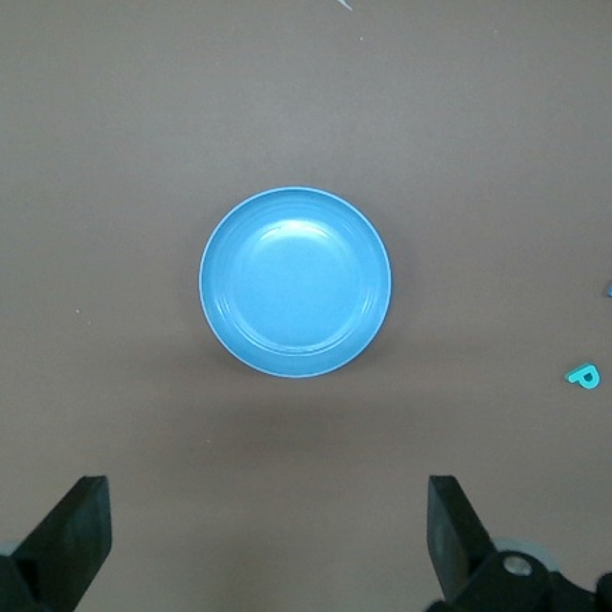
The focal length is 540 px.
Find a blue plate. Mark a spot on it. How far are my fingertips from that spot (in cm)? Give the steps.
Where the fingertips would meet: pixel (270, 488), depth ~ 16.4 cm
Blue plate: pixel (295, 264), depth ~ 57.4 cm
Ahead = object depth - fingertip depth = 57.4 - 16.4 = 41.0 cm
Right of the fingertips ~ 0.1 cm
Down from the fingertips ~ -8.3 cm
Distance = sqrt(ahead**2 + right**2 + down**2) = sqrt(41.0**2 + 0.1**2 + (-8.3)**2) = 41.8 cm
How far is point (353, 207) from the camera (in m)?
0.571
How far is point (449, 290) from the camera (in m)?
0.581
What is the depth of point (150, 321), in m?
0.588
